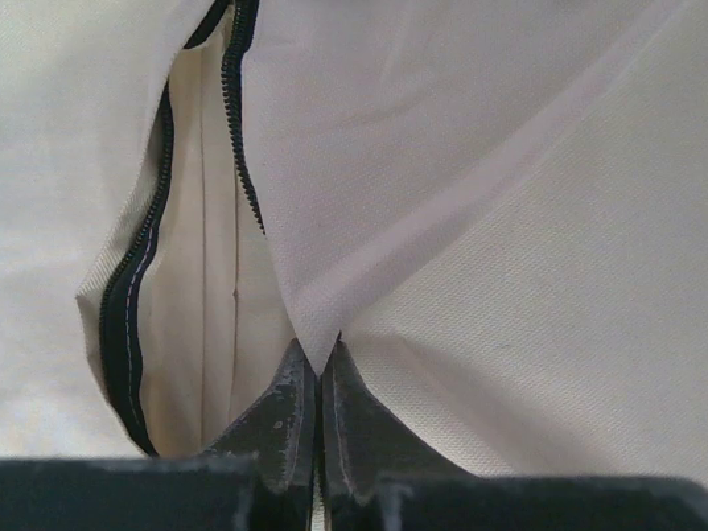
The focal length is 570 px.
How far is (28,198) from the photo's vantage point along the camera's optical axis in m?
0.21

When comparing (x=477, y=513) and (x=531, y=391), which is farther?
(x=531, y=391)

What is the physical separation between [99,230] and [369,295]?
10.6cm

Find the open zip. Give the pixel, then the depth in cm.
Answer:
[138,266], 20.0 cm

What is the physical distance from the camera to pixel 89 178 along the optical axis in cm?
20.6

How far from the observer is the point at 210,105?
18.3 cm

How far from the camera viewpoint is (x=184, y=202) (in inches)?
7.57

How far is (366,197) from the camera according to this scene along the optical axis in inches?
6.83

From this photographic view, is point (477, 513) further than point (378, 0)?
No

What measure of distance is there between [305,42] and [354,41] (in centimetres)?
1.4

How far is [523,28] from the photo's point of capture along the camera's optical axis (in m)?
0.16

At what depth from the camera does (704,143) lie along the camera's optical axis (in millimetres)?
167

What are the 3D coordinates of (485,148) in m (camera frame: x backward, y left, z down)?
(-0.171, -0.039, -0.034)

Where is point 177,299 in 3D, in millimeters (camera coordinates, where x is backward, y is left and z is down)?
(-198, 62, 12)

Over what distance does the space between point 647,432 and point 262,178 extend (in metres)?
0.15

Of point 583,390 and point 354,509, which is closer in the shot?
point 354,509

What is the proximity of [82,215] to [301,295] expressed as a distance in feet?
0.31

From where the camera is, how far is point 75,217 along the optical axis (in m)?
0.21
